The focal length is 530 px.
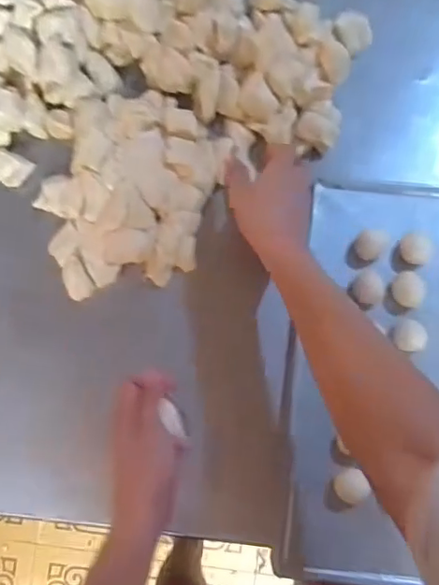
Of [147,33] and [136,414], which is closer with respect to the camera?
[136,414]

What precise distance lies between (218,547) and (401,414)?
1.127 meters

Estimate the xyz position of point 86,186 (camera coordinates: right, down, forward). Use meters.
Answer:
(-0.149, -0.114, 0.627)

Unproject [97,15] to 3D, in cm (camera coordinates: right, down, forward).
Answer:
(-13.6, -30.7, 65.2)

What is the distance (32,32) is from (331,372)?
1.678ft

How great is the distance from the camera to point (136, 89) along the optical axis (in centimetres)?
68.4

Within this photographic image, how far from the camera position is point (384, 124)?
0.771 m

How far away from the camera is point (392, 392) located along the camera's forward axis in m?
0.402

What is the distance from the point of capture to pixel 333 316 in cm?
43.6

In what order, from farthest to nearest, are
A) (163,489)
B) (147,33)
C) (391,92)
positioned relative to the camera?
1. (391,92)
2. (147,33)
3. (163,489)

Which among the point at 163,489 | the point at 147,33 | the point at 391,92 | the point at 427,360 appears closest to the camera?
the point at 163,489

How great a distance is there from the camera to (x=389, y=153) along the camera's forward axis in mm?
779

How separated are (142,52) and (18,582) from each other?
1364mm

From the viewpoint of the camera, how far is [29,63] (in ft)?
2.089

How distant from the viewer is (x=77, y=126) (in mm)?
645

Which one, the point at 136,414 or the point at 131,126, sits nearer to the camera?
the point at 136,414

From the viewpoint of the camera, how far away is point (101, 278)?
2.016ft

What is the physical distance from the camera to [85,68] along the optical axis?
0.660 meters

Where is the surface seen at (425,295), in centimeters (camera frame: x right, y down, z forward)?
(23.1, 0.8, 58.9)

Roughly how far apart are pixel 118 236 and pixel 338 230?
0.811 ft

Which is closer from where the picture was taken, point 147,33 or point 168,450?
point 168,450

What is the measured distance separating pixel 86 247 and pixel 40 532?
3.602 ft

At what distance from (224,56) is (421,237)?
1.010 feet
